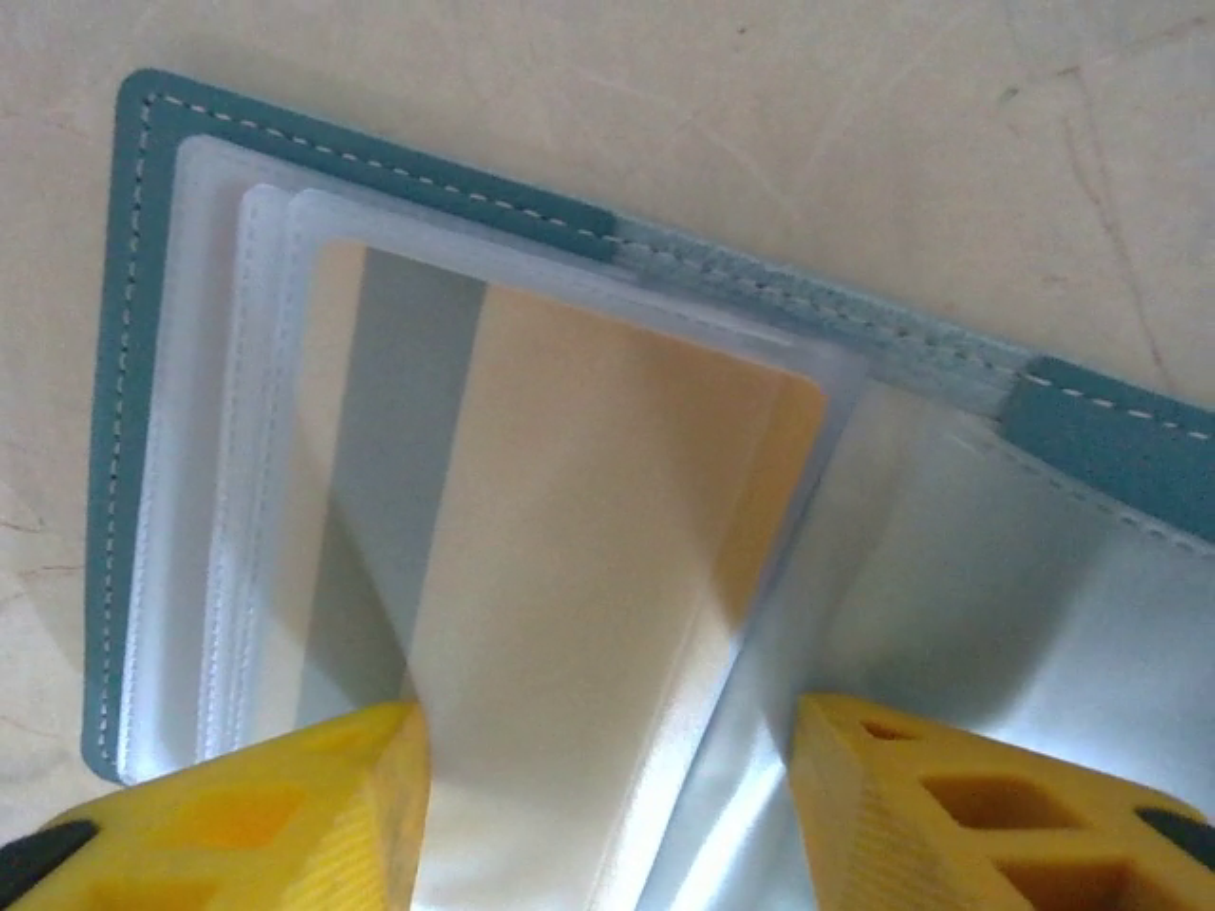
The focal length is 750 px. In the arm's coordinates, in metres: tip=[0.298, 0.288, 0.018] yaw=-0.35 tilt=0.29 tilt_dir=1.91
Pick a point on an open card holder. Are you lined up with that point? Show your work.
Open card holder: pixel (570, 475)
Where the gripper would land: (618, 713)
Gap right in the picture ≈ -0.006 m
Gap up in the picture ≈ 0.033 m
Picture right, in the arm's axes = (cos(yaw), sin(yaw)) = (cos(-0.35), sin(-0.35)) = (0.939, -0.343)
Picture up, in the arm's axes = (-sin(yaw), cos(yaw)) = (0.343, 0.939)
Move = gap right * picture right + gap up * picture up = -0.006 * (0.939, -0.343) + 0.033 * (0.343, 0.939) = (0.006, 0.033) m
Goal = tip + move = (0.298, 0.288) + (0.006, 0.033) = (0.304, 0.321) m
Length of the move = sqrt(0.006^2 + 0.033^2) = 0.034 m
Lined up (within 0.02 m)? 0.034 >= 0.02, so no
